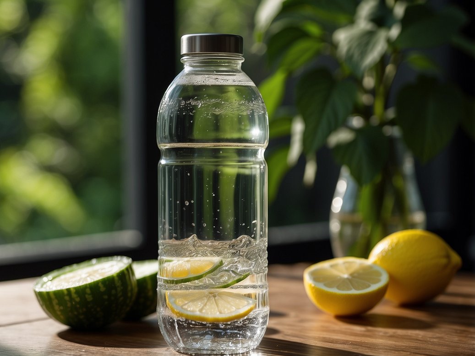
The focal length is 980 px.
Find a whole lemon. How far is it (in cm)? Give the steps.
Location: (415, 265)
Edges: (368, 255), (453, 273)
Size in the image = sqrt((453 - 368)^2 + (273 - 255)^2) = 87 px
Actual size: about 7.1 cm
Distance from the camera = focal length * actual size / size in the image = 980 * 7.1 / 87 = 80.0 cm
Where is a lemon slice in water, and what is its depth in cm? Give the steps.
Location: (209, 305)
Edges: (166, 302), (253, 307)
Size in the image = sqrt((253 - 166)^2 + (307 - 302)^2) = 87 px
Actual size: about 5.9 cm
Distance from the camera = focal length * actual size / size in the image = 980 * 5.9 / 87 = 66.5 cm
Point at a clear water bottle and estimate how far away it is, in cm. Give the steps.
Location: (212, 202)
Edges: (212, 34), (212, 353)
Size in the image = 353 - 34 = 319 px
Actual size: about 22.6 cm
Distance from the camera = focal length * actual size / size in the image = 980 * 22.6 / 319 = 69.4 cm
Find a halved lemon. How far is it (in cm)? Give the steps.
Location: (345, 285)
Edges: (304, 285), (388, 285)
Size in the image = 388 - 304 = 84 px
Actual size: about 6.6 cm
Distance from the camera = focal length * actual size / size in the image = 980 * 6.6 / 84 = 77.0 cm
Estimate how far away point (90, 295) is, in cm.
70.0
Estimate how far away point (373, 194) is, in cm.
92.0
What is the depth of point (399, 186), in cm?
92.9
